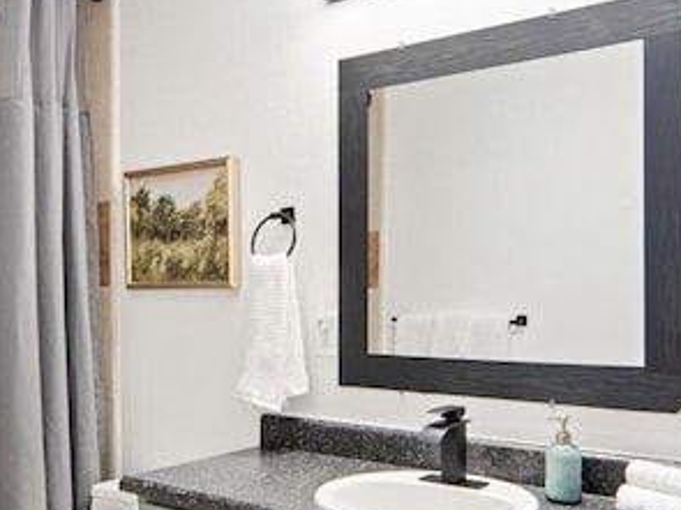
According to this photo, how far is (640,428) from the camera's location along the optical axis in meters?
1.81

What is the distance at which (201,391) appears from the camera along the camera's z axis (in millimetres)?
2561

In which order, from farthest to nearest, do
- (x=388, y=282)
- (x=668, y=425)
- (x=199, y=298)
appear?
(x=199, y=298), (x=388, y=282), (x=668, y=425)

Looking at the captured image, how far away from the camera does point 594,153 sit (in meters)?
1.89

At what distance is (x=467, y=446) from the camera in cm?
196

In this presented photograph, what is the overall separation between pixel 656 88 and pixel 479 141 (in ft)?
1.38

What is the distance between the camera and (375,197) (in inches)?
86.7

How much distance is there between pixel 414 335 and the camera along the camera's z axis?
84.2 inches

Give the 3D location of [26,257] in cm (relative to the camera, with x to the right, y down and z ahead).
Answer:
(-98, 1, 246)

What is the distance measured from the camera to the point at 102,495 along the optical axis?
260 centimetres

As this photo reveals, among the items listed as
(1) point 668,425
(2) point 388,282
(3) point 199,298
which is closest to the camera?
(1) point 668,425

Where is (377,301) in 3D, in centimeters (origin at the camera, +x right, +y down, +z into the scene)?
(10, 13, 220)

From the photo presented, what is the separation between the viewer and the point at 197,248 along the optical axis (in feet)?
8.40

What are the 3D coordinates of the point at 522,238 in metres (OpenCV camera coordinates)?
(0.43, -0.04, 1.97)

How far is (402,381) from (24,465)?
123cm

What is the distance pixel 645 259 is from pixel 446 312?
498 mm

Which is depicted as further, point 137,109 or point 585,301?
point 137,109

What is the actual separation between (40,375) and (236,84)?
3.65 ft

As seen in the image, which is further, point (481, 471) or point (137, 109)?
point (137, 109)

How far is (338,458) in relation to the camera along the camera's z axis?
2.20 meters

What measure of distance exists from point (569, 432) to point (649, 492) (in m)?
0.28

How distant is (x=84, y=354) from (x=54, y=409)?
0.21 m

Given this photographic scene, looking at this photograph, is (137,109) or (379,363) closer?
(379,363)
